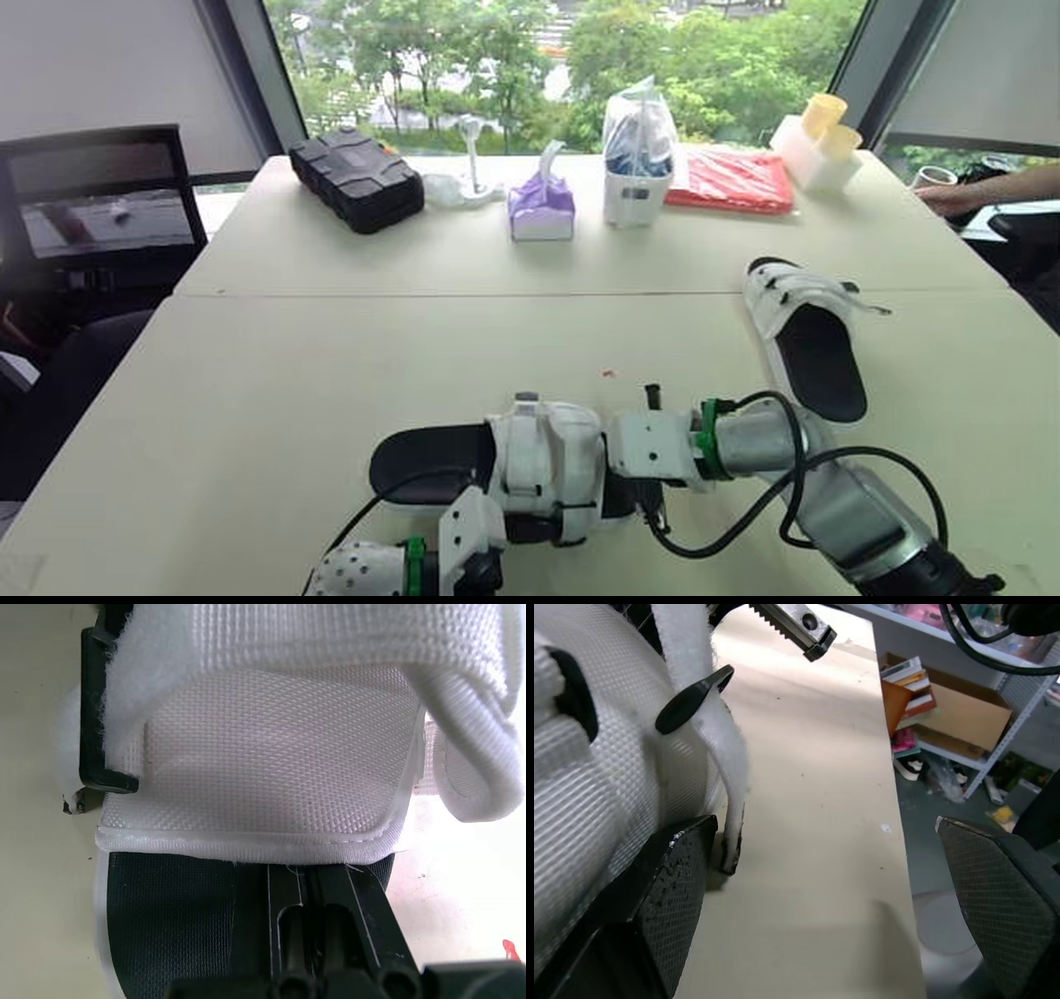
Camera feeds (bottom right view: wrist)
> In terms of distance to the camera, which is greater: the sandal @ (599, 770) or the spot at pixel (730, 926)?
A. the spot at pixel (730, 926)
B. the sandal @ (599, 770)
A. the spot at pixel (730, 926)
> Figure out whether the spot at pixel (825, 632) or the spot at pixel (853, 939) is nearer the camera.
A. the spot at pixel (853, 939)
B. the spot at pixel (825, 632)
A. the spot at pixel (853, 939)
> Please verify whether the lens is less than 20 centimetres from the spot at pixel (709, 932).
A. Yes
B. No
A. Yes
